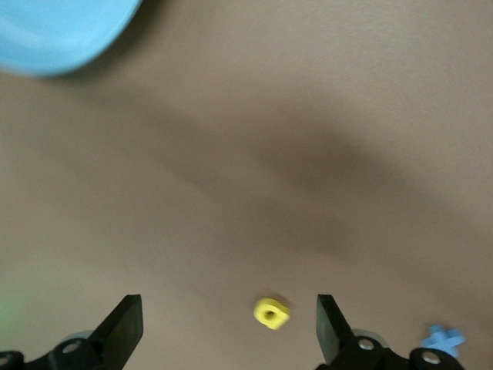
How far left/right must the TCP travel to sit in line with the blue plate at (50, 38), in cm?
Best guess: 12.1 cm to the left.
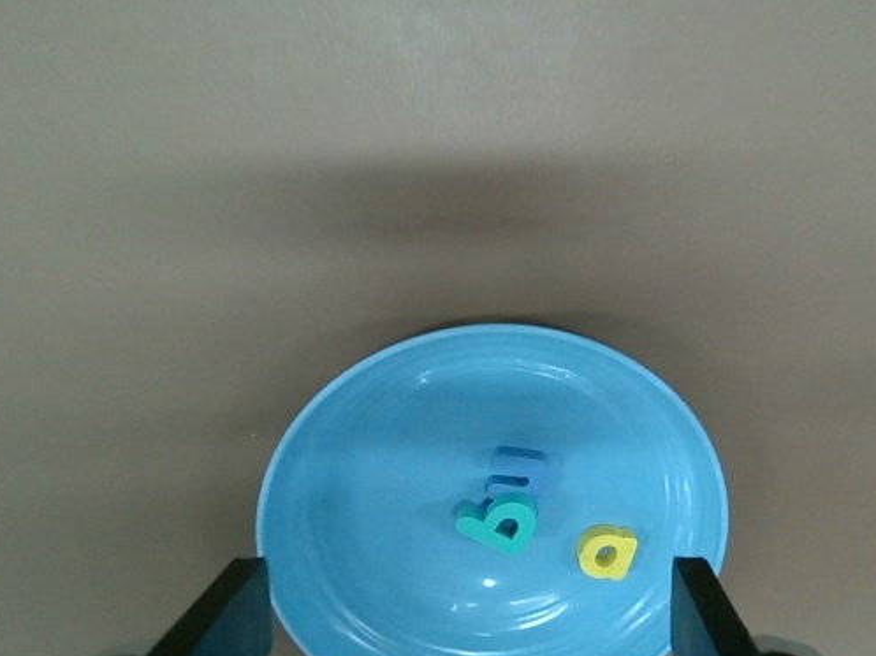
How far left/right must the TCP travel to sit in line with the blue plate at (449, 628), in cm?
Best guess: 2.1 cm to the left.
